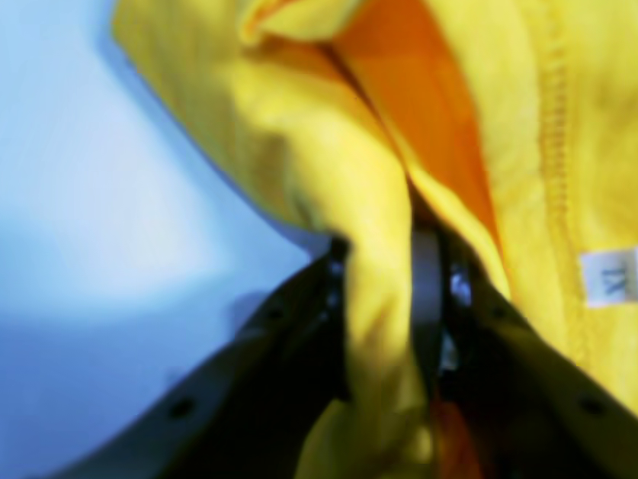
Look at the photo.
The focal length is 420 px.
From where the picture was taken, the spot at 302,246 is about 130 millimetres away.
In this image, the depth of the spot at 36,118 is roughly 127 millimetres.
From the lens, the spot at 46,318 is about 132 millimetres away.
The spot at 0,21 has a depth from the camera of 125 millimetres.
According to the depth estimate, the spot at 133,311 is 132 millimetres from the camera.
